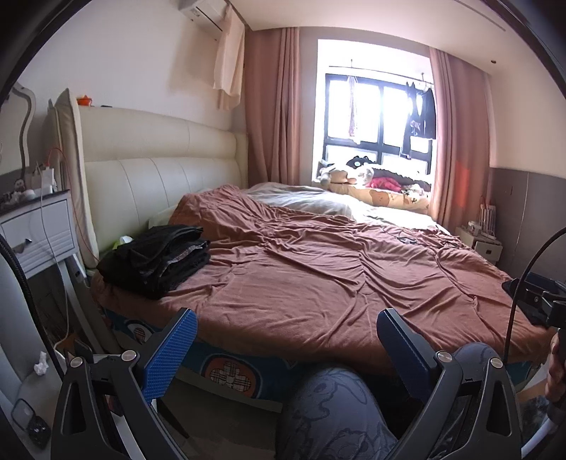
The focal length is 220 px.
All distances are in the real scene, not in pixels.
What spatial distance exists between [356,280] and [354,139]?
7.070 feet

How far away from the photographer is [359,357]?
337 mm

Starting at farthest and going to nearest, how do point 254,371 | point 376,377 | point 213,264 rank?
point 213,264 > point 254,371 > point 376,377

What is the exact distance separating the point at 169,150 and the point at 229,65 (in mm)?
790

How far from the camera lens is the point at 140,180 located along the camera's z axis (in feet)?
2.62

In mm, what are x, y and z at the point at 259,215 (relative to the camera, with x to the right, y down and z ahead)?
(-136, -157, 1176)

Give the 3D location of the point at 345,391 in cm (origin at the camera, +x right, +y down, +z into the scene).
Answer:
(9.6, 23.0, 27.5)

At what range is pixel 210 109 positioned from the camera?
4.612 feet

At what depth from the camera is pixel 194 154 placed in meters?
1.25

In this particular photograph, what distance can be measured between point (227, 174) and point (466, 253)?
1683 mm

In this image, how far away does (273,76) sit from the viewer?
1500 millimetres

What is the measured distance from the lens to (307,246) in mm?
892

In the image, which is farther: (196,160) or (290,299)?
(196,160)

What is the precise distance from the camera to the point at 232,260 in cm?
70.8

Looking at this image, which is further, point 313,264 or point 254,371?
point 313,264

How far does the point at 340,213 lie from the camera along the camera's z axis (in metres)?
1.32

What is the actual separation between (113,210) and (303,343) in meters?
0.83

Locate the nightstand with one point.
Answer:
(35, 226)
